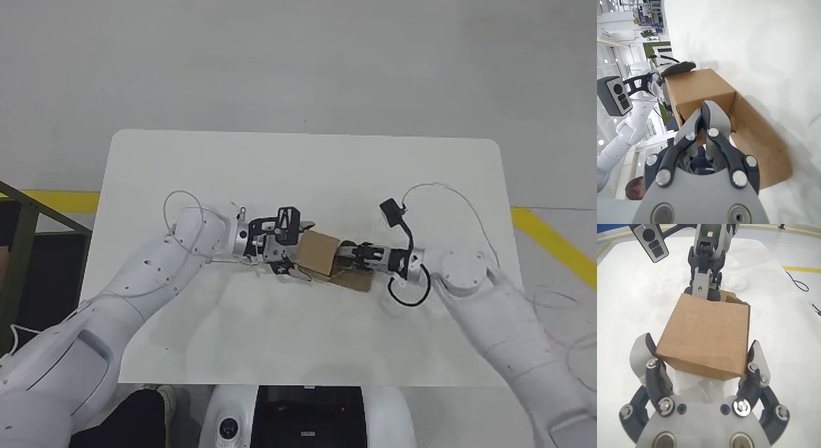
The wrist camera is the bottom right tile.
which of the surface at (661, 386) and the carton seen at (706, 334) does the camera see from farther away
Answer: carton seen at (706, 334)
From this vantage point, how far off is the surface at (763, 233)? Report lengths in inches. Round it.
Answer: 73
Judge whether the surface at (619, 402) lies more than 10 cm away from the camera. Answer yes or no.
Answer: Yes.
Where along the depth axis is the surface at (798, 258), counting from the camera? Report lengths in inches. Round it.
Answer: 59
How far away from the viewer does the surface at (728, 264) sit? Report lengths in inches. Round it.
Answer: 12
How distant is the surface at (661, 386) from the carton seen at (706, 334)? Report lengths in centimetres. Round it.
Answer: 6
